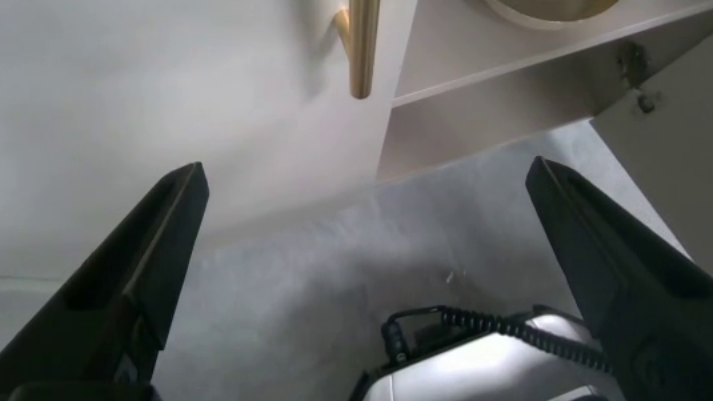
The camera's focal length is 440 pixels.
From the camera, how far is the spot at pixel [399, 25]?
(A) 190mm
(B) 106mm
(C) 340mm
A
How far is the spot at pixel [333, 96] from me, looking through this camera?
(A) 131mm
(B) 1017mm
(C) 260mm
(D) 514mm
C
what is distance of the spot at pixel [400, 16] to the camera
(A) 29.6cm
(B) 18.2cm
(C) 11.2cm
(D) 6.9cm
B
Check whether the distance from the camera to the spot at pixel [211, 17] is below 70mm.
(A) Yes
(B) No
B
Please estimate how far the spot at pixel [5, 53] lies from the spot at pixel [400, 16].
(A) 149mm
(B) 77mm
A
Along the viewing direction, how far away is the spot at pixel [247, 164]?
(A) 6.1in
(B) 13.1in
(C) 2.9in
B
